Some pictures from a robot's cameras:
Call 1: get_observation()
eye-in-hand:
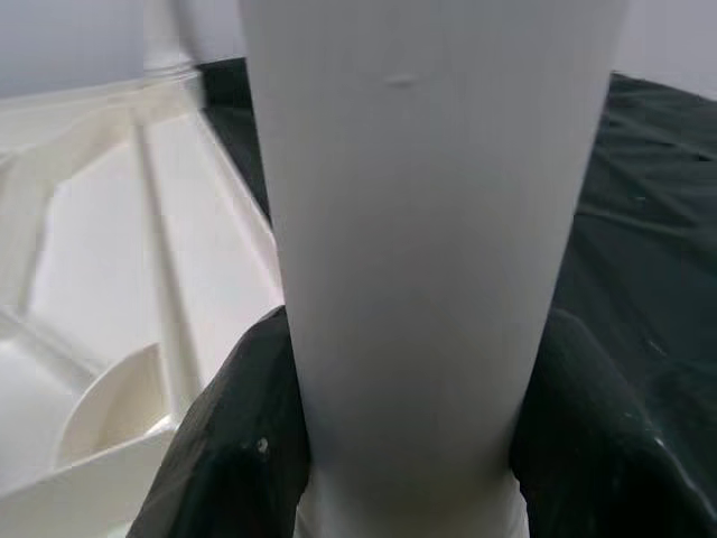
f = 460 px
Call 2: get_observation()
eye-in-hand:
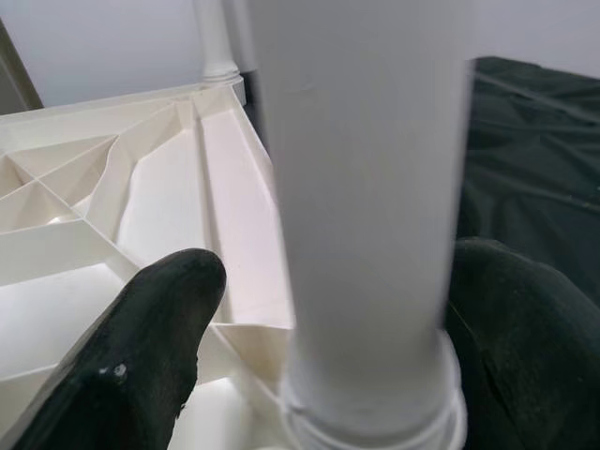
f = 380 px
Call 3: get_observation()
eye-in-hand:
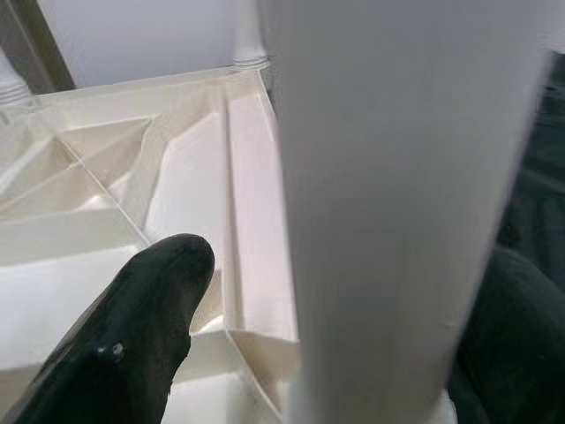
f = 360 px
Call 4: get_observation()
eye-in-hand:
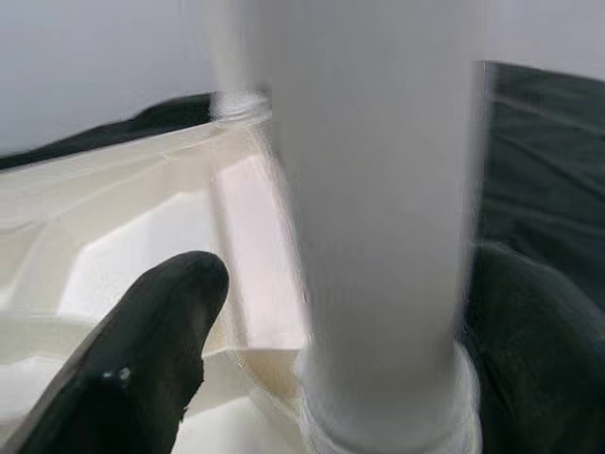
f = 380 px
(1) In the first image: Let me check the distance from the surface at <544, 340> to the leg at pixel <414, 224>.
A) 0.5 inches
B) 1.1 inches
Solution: B) 1.1 inches
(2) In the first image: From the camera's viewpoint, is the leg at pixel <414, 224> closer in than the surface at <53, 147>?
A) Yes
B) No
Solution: A) Yes
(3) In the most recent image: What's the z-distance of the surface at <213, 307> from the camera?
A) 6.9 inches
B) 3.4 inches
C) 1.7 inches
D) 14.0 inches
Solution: B) 3.4 inches
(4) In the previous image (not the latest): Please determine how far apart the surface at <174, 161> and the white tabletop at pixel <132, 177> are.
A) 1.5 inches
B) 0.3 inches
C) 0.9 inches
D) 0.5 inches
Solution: A) 1.5 inches
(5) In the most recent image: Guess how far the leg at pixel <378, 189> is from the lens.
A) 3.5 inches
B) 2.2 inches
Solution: B) 2.2 inches
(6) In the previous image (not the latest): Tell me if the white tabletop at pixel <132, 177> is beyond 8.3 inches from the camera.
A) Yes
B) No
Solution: A) Yes
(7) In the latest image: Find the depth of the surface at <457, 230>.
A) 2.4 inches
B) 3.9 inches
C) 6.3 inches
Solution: A) 2.4 inches
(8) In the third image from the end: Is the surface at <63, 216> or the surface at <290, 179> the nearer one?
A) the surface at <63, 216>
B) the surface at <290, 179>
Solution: B) the surface at <290, 179>
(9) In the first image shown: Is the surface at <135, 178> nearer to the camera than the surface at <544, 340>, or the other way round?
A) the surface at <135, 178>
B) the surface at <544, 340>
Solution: B) the surface at <544, 340>
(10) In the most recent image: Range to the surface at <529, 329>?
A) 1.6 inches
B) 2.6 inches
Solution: B) 2.6 inches
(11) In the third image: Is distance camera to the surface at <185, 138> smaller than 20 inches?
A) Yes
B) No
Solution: A) Yes
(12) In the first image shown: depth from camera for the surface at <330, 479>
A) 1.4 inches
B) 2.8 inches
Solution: B) 2.8 inches
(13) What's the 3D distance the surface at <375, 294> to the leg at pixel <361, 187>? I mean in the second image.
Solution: 0.7 inches
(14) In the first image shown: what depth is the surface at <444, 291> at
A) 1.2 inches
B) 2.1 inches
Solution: B) 2.1 inches
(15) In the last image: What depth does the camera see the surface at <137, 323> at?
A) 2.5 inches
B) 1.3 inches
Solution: A) 2.5 inches
